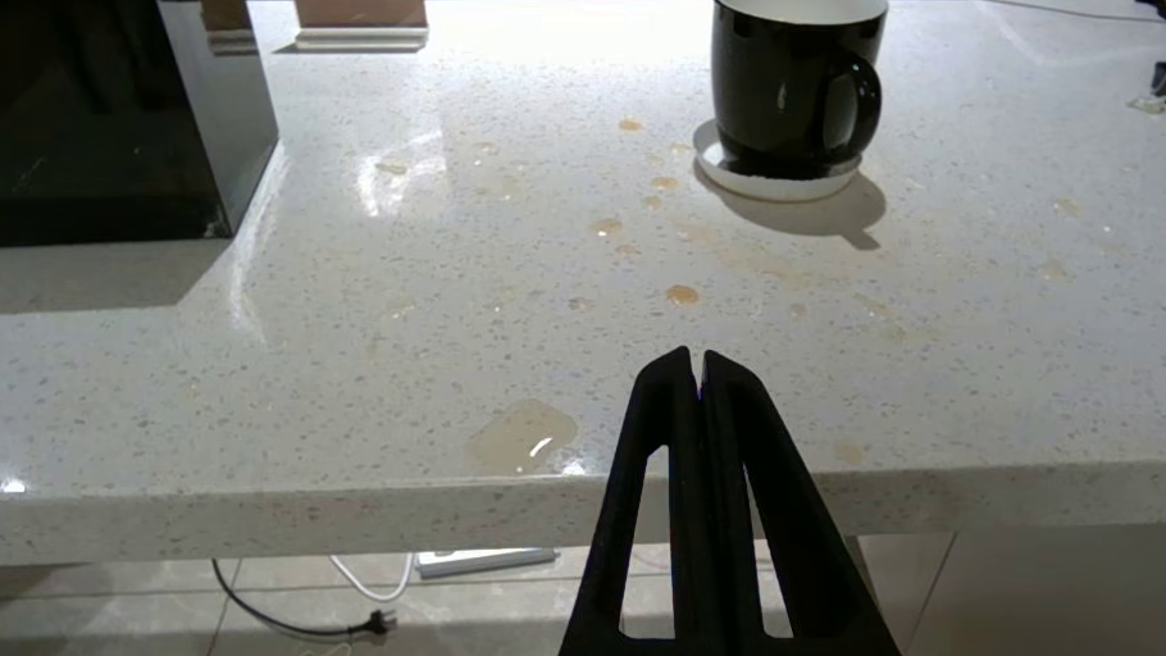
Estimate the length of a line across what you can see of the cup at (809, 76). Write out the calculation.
Physical size ~ 9.0 cm
Opposite edges: (711, 71), (878, 81)
Apparent size = sqrt((878 - 711)**2 + (81 - 71)**2) = 167 px
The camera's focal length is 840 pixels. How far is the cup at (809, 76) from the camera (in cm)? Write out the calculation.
Depth = focal length * physical size / apparent size = 840 * 9.0 / 167 = 45.3 cm
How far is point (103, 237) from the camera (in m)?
0.430
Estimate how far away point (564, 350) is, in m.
0.375
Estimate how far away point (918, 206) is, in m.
0.480
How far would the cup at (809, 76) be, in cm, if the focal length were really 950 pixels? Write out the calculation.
Depth = focal length * physical size / apparent size = 950 * 9.0 / 167 = 51.2 cm
